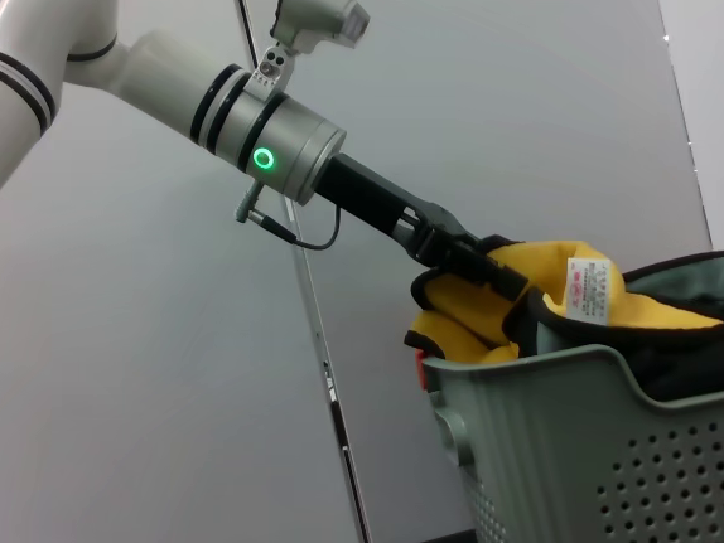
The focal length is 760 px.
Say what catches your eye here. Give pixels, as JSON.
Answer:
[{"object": "towel", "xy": [545, 287]}]

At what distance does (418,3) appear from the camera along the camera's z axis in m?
0.714

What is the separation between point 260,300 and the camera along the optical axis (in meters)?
0.684

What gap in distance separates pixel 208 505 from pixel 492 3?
52.7 cm

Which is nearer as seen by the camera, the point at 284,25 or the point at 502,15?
the point at 284,25

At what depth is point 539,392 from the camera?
15.60 inches

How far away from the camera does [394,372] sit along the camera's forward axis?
0.695 metres

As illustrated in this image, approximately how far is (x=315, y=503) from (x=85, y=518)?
0.193 m

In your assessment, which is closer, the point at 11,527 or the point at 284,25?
the point at 284,25

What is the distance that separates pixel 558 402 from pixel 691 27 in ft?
1.575

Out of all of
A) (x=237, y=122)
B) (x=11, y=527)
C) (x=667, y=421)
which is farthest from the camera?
(x=11, y=527)

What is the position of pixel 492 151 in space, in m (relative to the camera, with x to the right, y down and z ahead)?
(0.123, -0.113, 0.717)

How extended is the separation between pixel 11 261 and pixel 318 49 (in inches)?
12.79

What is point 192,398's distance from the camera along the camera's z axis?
0.672 meters

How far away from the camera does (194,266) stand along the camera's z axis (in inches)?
26.70

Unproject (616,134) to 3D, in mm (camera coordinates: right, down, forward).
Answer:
(246, -133, 734)

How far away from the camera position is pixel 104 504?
2.162ft

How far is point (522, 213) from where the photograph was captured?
719 mm
